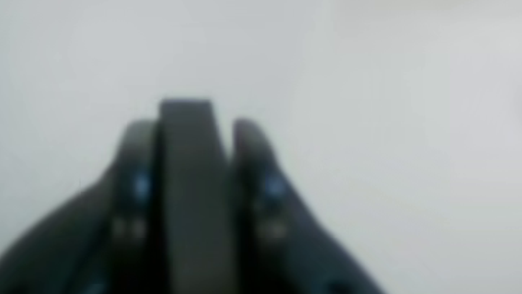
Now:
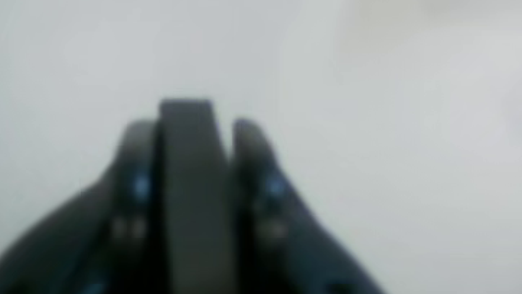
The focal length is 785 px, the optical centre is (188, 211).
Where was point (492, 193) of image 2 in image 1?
[496, 175]
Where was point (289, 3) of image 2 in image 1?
out of view
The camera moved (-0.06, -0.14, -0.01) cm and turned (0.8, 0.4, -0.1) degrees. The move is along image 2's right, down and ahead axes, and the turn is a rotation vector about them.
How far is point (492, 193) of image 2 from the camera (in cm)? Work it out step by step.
Match in image 1: (496, 175)
Lens distortion: small
With the camera's turn undone = (496, 175) rotated by (-0.8, -0.4, 0.1) degrees = (490, 187)
Shift in y = 187 − 193 = -6 px, too small to triangulate
Depth ≈ 16.8 cm
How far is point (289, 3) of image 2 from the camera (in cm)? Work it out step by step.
Match in image 1: out of view, so can't triangulate
Depth ≈ 18.2 cm
